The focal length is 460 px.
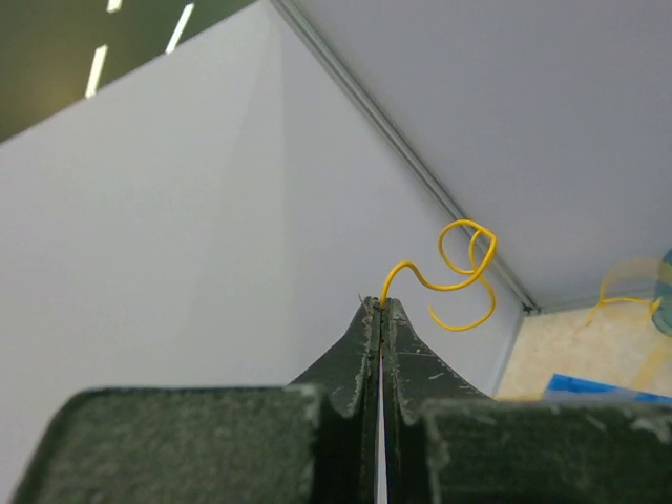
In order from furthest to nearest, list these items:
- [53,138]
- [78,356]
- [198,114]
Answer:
[198,114], [53,138], [78,356]

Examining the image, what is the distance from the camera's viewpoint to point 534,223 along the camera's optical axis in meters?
0.98

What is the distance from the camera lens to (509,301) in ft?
3.70

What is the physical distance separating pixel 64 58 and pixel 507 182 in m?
2.86

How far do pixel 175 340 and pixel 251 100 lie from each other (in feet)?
1.49

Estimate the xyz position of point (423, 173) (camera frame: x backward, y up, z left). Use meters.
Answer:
(-1.041, 0.182, -0.206)

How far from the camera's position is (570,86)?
0.74 m

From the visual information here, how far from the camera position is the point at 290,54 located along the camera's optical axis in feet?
3.08

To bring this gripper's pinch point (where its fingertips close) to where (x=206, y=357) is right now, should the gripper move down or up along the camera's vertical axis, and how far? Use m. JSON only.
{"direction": "down", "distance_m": 0.140}

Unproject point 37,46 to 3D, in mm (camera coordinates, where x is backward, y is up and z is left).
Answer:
(-2720, 1159, 1675)

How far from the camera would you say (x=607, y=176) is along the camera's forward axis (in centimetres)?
81.1

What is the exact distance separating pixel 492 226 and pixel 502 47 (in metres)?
0.42

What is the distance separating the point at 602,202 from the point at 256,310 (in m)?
0.69

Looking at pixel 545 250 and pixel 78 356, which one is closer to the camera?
pixel 78 356

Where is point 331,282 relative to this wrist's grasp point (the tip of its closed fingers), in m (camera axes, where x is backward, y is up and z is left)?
(-0.709, -0.039, 0.022)

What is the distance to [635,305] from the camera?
2.860 feet

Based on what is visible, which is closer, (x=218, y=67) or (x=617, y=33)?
(x=617, y=33)

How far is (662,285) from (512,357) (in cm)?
36.7

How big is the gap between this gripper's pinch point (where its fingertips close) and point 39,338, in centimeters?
60.9

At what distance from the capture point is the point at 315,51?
3.171ft

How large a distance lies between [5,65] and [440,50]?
2.73 m

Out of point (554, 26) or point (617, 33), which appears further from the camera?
point (554, 26)

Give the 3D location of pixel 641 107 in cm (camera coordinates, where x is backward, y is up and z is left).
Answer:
(-70.1, 24.1, -50.7)

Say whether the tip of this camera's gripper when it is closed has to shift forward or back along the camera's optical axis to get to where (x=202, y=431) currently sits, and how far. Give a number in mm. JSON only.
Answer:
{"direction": "back", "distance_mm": 115}

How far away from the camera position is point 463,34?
79.2 centimetres

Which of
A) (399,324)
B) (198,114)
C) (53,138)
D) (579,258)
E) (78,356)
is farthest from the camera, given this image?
(579,258)

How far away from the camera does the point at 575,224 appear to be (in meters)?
0.92
